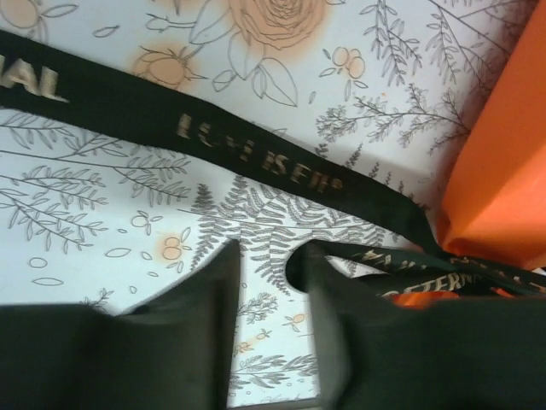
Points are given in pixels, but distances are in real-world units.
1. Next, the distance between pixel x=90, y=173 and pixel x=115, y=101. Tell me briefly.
My estimate is 0.032m.
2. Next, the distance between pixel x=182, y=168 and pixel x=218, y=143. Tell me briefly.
My estimate is 0.019m.
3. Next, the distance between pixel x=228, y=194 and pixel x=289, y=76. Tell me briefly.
My estimate is 0.061m.
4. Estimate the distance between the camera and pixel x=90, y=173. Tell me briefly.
I'd say 0.135m.
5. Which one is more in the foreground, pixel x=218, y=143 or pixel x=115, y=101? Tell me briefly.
Pixel x=115, y=101, I think.
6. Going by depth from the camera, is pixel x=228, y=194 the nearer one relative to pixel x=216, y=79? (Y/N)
N
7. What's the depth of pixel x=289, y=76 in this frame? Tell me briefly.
Somewhere near 0.147m.
